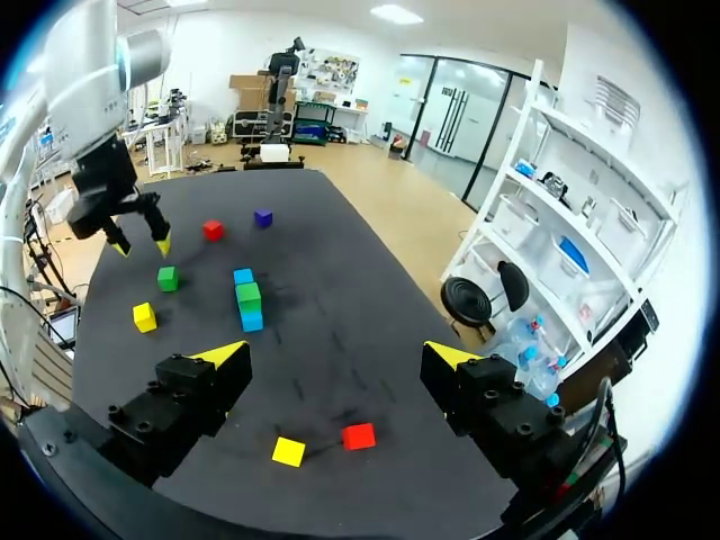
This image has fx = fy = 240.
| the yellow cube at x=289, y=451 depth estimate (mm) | 188 |
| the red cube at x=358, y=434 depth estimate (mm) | 220 |
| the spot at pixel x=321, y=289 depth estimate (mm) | 417 |
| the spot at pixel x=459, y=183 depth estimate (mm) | 3043 |
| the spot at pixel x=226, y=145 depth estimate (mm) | 2844 |
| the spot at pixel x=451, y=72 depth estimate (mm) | 2450 |
